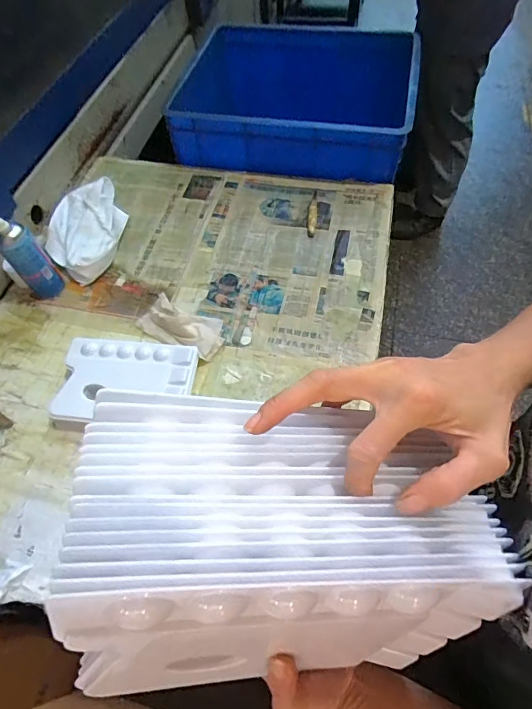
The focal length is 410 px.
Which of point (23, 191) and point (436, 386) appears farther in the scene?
point (23, 191)

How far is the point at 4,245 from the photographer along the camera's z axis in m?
0.749

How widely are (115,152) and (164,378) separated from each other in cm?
82.6

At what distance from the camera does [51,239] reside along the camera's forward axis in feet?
3.076

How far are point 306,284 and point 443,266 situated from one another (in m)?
1.070

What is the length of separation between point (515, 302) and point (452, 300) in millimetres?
228

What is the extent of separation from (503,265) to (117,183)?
147.7 cm

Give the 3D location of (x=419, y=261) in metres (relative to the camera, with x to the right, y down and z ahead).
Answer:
(0.633, -0.383, 1.696)

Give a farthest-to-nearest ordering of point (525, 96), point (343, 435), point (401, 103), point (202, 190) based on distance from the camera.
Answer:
point (525, 96)
point (401, 103)
point (202, 190)
point (343, 435)

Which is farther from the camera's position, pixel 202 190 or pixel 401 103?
pixel 401 103

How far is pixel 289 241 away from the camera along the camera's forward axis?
912 millimetres

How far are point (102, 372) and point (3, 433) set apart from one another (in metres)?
0.198

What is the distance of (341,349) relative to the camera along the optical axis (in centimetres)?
77.0

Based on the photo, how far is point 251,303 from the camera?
83.1cm

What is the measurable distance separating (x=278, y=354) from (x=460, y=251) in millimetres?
1292

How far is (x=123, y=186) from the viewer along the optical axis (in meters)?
1.052

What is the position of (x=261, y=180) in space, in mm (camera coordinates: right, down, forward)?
(-12, -434, 1024)

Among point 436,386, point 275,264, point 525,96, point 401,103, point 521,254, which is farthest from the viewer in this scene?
point 525,96

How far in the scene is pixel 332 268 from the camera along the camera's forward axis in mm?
867

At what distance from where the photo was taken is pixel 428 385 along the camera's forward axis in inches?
8.81

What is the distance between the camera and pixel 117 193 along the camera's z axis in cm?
103.3

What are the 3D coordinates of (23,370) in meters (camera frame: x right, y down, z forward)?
(-0.461, 0.030, 0.781)

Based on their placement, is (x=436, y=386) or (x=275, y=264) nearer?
(x=436, y=386)
